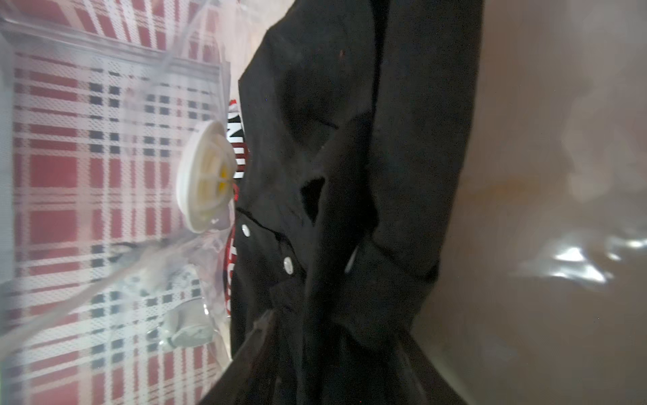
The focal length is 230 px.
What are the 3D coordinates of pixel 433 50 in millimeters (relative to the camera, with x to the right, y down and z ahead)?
(32, -41, 66)

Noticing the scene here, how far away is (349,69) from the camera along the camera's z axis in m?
0.10

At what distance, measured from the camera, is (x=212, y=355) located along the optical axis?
2.197 feet

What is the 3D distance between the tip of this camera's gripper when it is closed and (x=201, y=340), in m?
0.56

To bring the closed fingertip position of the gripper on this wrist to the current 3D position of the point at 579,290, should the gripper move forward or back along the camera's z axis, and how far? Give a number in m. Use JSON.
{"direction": "back", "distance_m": 0.034}

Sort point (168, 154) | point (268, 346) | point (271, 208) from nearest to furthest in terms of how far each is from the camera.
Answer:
point (268, 346) → point (271, 208) → point (168, 154)

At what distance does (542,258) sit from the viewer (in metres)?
0.07

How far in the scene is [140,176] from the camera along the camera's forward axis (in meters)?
0.59

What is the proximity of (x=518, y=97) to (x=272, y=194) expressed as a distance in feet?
0.44

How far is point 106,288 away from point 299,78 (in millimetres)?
713

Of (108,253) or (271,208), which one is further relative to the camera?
(108,253)

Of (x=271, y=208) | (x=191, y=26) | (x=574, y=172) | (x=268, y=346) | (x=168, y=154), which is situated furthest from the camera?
(x=168, y=154)

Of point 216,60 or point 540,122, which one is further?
point 216,60

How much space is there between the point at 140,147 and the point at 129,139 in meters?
0.03

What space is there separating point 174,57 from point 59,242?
50.2 centimetres

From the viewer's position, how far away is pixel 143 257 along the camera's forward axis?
0.47m

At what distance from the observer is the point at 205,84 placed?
26.98 inches

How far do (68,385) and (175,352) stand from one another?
7.80 inches

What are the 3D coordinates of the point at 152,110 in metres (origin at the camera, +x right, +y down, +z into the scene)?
(-0.465, -0.225, 0.613)

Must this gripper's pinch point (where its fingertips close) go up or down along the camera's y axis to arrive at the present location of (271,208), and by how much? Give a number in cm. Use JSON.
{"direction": "up", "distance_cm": 4.5}

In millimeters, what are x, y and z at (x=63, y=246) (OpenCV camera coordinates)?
(-589, 99, 510)

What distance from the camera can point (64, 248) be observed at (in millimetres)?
511

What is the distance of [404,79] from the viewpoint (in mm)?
72

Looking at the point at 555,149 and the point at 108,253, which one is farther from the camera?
the point at 108,253

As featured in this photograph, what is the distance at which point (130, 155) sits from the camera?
58.4cm

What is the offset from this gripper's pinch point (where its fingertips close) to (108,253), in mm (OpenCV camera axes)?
(-528, 72, 457)

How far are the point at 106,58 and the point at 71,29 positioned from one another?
0.07 meters
